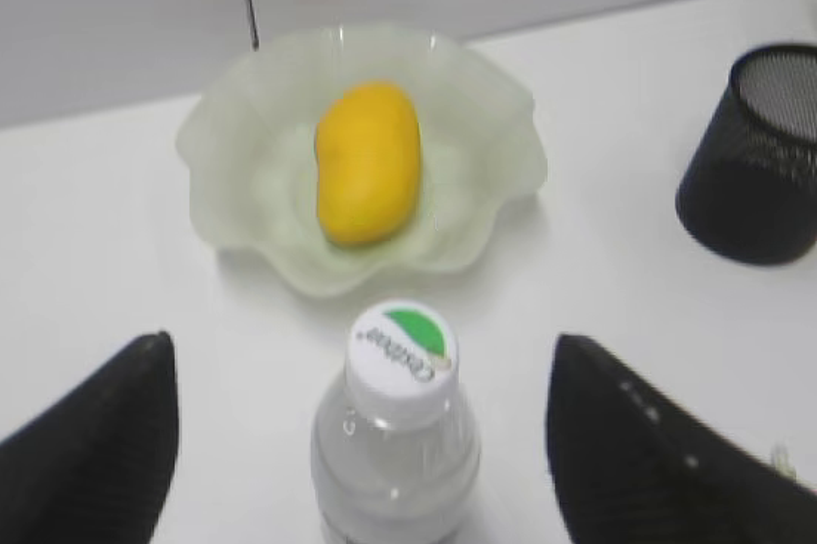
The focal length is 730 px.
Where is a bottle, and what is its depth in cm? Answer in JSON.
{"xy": [395, 456], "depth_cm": 21.7}
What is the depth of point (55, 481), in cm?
7.7
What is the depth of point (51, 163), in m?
0.489
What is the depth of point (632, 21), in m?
0.565
